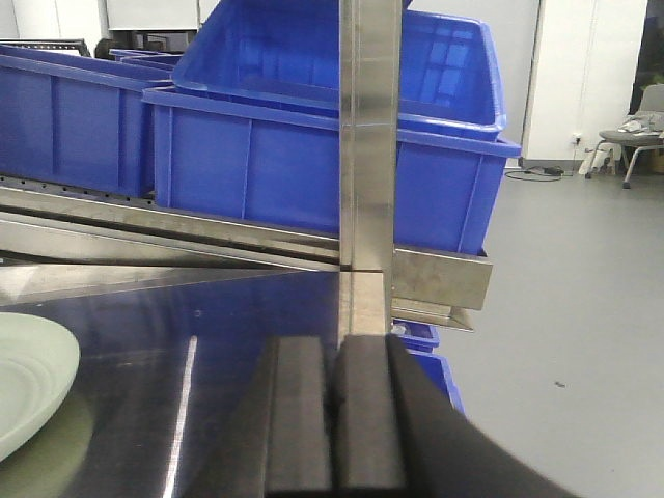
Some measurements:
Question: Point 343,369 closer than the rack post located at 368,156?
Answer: yep

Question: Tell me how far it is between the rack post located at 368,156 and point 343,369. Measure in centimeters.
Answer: 49 cm

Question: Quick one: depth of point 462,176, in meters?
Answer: 0.65 m

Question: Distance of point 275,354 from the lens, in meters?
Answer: 0.10 m

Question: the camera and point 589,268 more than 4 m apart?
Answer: nope

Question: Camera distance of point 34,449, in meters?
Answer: 0.34 m

